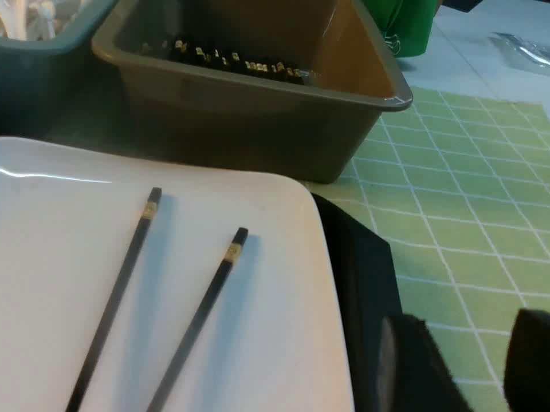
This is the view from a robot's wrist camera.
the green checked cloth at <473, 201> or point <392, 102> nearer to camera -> Point <392, 102>
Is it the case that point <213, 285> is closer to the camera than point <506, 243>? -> Yes
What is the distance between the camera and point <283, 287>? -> About 310 millimetres
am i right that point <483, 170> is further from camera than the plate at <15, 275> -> Yes
